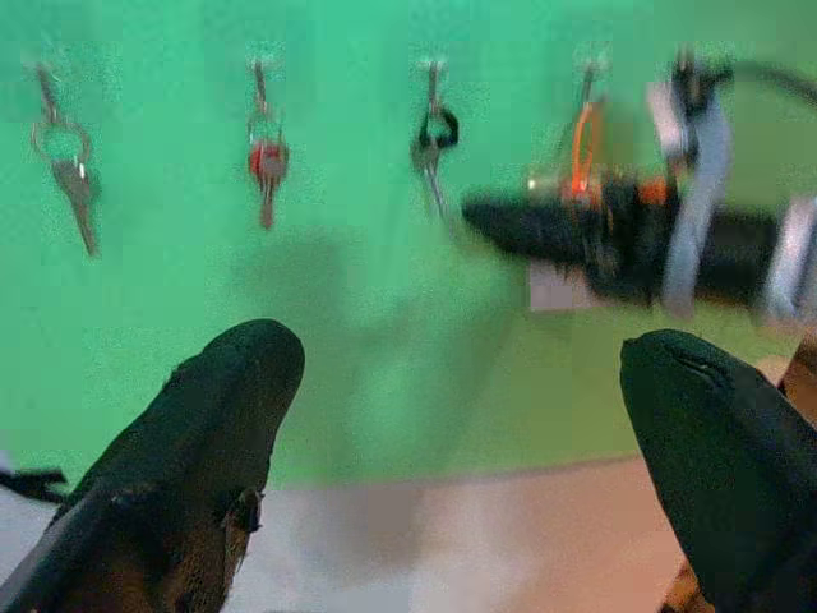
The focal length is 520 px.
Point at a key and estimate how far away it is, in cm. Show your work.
Pixel: (268, 156)
Edges: (263, 226), (270, 141)
Apparent span = sqrt((270 - 263)^2 + (226 - 141)^2) = 85 px
Actual span ≈ 4.7 cm
Depth = focal length * actual span / apparent span = 520 * 4.7 / 85 = 28.8 cm
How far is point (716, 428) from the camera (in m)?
0.073
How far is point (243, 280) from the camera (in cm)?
30.8
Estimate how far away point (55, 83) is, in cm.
23.7
